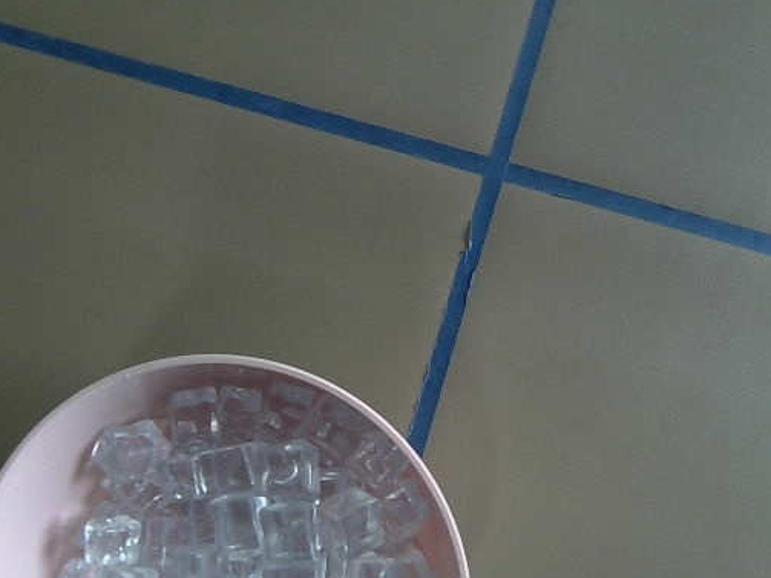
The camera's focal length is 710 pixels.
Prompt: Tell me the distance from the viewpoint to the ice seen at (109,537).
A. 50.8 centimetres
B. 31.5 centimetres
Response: B.

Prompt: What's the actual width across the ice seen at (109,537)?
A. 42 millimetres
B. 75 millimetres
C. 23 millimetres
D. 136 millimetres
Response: C.

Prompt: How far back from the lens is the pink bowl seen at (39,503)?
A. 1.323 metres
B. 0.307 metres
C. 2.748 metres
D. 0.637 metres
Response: B.

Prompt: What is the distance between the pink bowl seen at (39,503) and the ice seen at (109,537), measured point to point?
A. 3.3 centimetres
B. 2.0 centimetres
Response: A.

